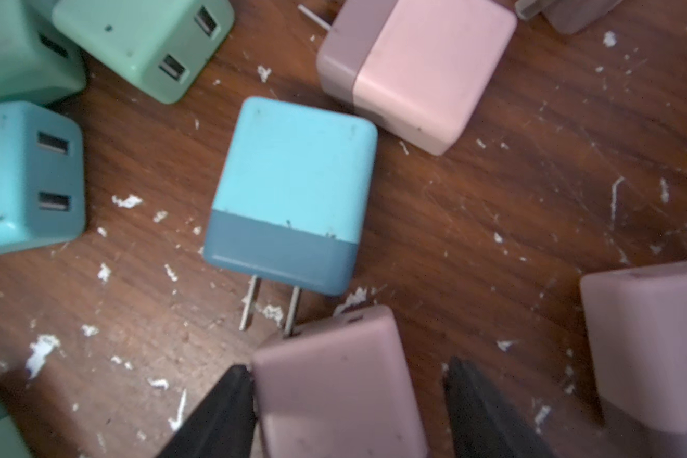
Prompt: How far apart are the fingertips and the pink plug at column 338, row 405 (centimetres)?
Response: 0.7 cm

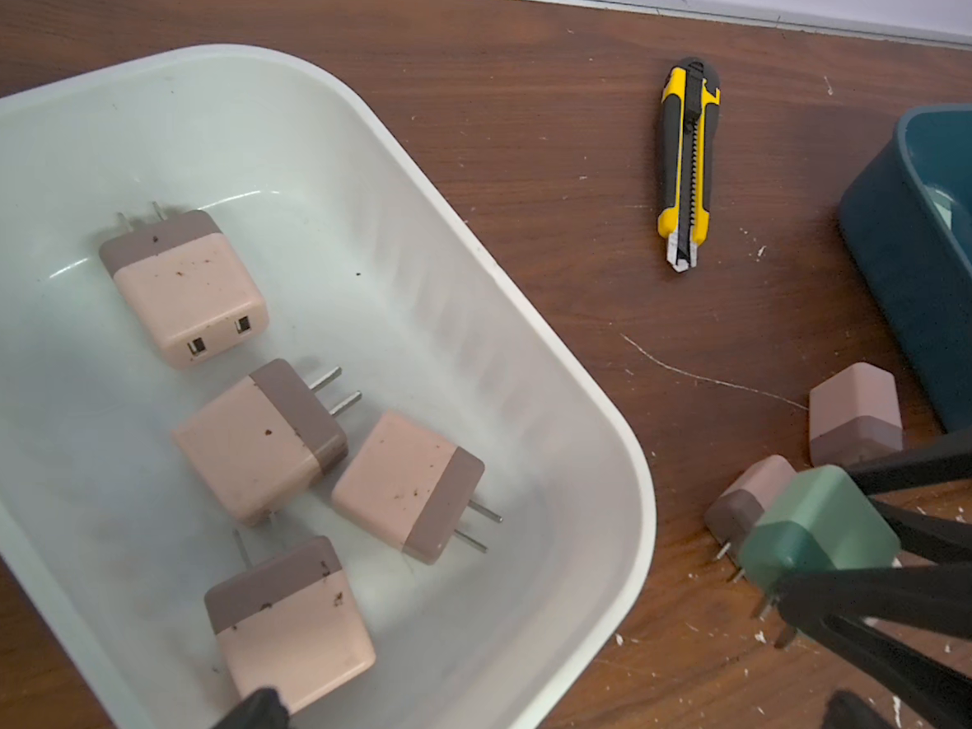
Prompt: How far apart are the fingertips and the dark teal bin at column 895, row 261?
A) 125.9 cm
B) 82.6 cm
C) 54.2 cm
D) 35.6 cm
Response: D

